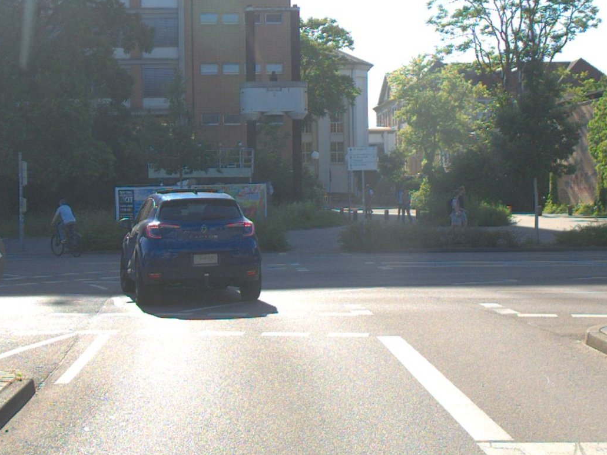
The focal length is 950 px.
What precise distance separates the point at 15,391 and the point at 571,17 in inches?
2372

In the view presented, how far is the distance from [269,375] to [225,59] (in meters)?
64.5

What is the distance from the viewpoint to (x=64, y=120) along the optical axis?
43535 mm

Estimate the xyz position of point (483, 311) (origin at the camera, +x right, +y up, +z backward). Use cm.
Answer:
(222, -98, -1191)

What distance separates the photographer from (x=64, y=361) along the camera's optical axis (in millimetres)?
8703

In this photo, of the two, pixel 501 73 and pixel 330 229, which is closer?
pixel 330 229

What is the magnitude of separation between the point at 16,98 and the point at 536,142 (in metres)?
24.6

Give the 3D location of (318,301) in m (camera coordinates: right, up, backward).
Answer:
(0.21, -0.99, -13.44)

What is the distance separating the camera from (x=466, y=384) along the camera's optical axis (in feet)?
24.9

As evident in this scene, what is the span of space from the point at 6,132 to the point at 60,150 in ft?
10.8

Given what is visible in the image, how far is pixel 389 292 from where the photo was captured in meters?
14.6

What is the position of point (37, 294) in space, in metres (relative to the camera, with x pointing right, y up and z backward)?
(-4.43, -1.06, -15.83)

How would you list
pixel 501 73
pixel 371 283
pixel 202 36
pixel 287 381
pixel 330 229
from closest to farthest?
pixel 287 381
pixel 371 283
pixel 330 229
pixel 501 73
pixel 202 36

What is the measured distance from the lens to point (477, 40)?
6423cm

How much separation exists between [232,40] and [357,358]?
210ft

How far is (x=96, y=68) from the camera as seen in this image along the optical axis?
45836mm

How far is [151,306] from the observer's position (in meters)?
13.3

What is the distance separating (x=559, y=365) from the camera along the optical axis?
27.1 ft

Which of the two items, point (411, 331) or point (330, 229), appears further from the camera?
point (330, 229)

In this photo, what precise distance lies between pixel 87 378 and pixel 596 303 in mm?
7494

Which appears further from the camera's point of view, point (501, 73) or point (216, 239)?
point (501, 73)

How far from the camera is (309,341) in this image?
9.67 meters

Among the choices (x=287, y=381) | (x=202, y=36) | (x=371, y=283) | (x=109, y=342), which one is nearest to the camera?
(x=287, y=381)
